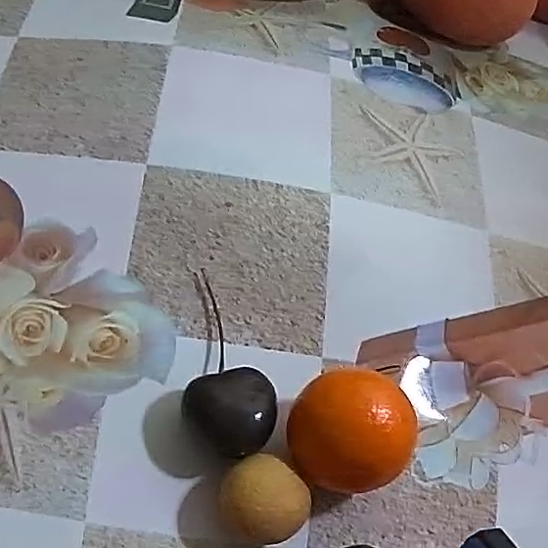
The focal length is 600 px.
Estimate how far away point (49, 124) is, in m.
0.21
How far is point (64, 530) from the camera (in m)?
0.17
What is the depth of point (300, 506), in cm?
15.8
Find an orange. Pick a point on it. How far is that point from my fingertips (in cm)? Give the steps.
Where the fingertips would meet: at (200, 510), depth ≈ 13.1 cm
Orange: at (351, 431), depth ≈ 15.4 cm
Forward = object depth - fingertip depth = 15.4 - 13.1 = 2.3 cm
Right of the fingertips ≈ 4.0 cm
Down from the fingertips ≈ -1.4 cm
Distance = √(forward² + right² + down²) = √(2.3² + 4.0² + (-1.4)²) = 4.8 cm
